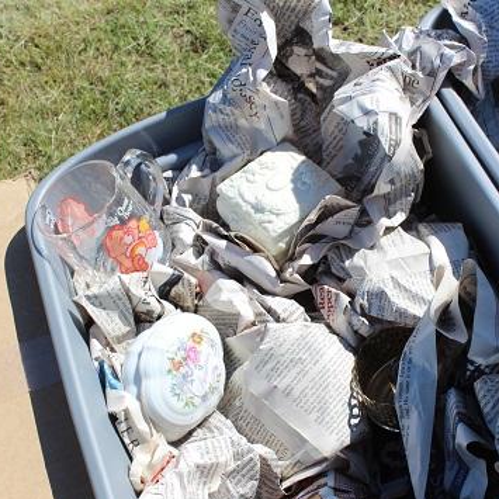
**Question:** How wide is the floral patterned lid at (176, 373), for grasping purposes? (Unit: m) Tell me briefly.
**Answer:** It measures about 0.10m.

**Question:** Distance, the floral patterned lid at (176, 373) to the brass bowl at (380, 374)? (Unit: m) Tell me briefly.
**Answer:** Estimated: 0.17m.

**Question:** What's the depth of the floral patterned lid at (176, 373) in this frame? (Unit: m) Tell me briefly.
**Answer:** The camera is 1.19m from the floral patterned lid at (176, 373).

